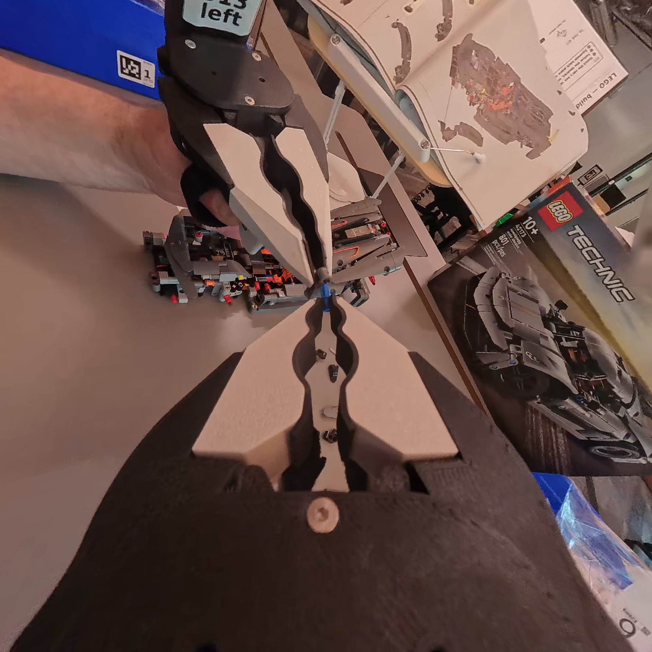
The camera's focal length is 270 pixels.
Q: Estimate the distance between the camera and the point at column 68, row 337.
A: 226 mm.
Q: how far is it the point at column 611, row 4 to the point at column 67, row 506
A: 8990 mm.
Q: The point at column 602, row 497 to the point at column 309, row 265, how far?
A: 3437 mm.
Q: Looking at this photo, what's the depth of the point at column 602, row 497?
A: 2258 mm.
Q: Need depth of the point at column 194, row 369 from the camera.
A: 266 mm.
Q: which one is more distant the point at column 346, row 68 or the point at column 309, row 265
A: The point at column 346, row 68.
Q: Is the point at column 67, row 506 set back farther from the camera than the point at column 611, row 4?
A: Nope.
